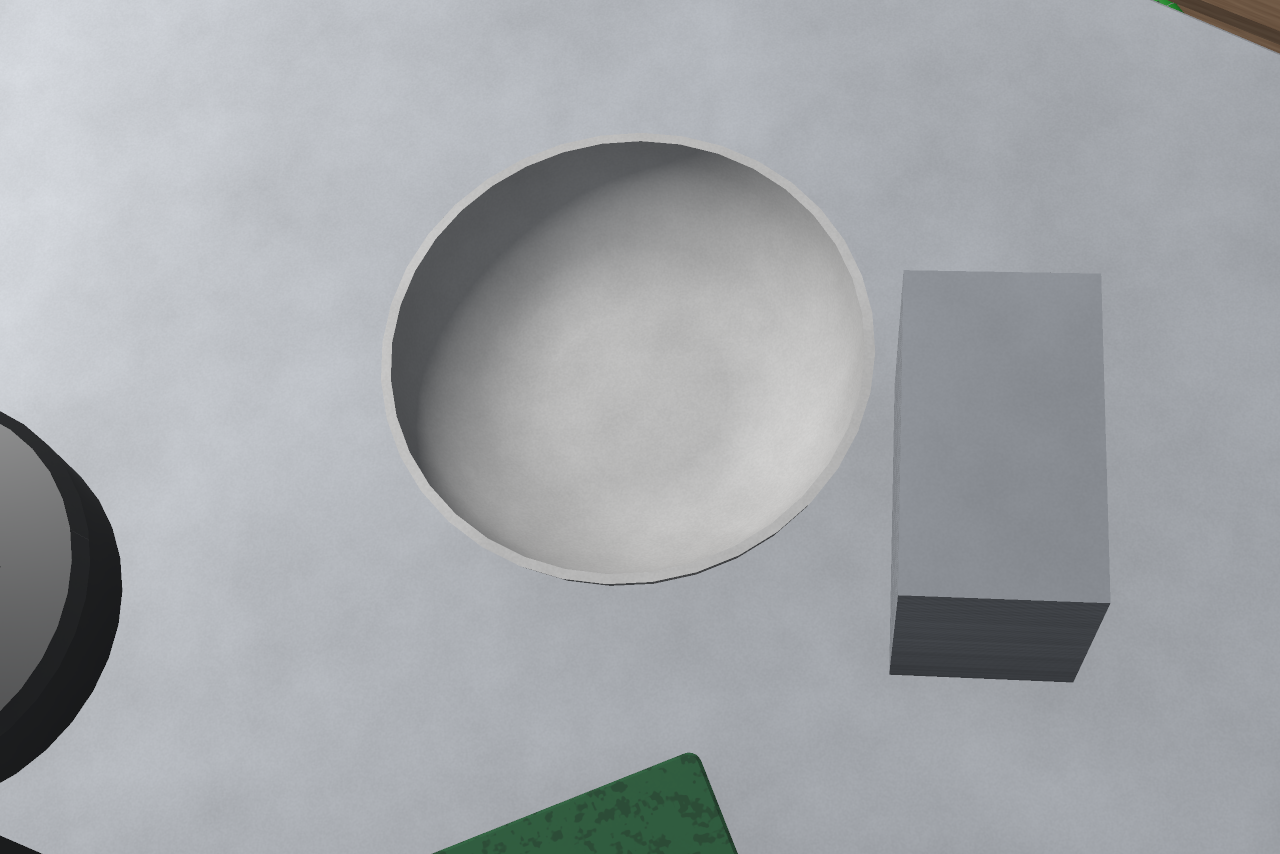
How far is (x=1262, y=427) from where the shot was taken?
1.832ft

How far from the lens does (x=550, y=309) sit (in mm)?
592

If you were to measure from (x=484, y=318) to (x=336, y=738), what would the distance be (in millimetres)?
138

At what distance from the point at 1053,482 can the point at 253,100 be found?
0.318m

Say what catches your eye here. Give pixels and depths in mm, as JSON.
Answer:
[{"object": "bowl", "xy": [628, 359], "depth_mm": 583}]

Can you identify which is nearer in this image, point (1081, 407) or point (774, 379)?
point (1081, 407)

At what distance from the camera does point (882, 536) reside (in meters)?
0.557

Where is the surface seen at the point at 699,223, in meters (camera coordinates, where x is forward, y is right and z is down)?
(0.586, 0.019, -0.065)

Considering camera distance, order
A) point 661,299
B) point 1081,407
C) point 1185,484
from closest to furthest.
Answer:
1. point 1081,407
2. point 1185,484
3. point 661,299

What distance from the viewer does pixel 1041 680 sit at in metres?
0.534

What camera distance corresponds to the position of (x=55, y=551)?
54.2cm

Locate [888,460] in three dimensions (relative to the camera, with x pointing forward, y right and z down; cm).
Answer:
(56.6, 7.6, 1.0)

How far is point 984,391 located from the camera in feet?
1.600

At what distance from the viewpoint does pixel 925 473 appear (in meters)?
0.480

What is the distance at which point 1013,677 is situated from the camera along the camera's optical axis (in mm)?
533

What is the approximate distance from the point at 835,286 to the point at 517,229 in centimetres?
10.4

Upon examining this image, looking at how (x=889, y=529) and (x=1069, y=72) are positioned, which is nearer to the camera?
(x=889, y=529)

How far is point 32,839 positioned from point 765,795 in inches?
8.56
